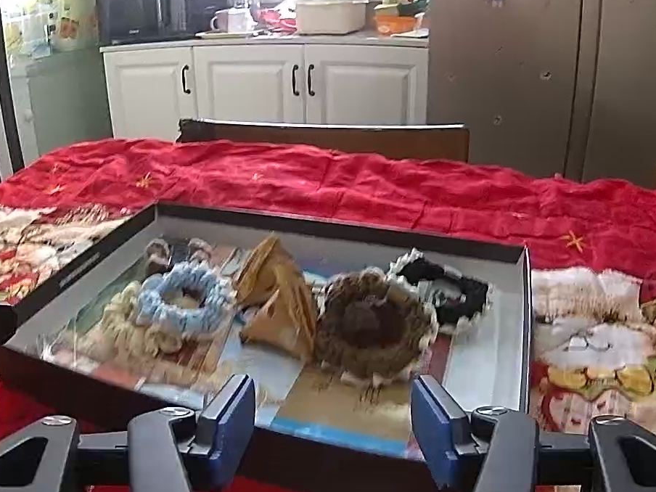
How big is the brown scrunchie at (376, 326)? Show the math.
Physical size: about 6.0 cm
Opposite edges: (352, 375), (393, 283)
Apparent size = sqrt((393 - 352)^2 + (375 - 283)^2) = 101 px
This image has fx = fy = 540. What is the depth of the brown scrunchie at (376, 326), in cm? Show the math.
Distance = focal length * physical size / apparent size = 540 * 6.0 / 101 = 32.1 cm
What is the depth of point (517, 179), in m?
0.597
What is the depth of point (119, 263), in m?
0.419
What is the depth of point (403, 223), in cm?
49.4
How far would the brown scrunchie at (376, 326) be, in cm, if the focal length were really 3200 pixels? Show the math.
Distance = focal length * physical size / apparent size = 3200 * 6.0 / 101 = 190.1 cm
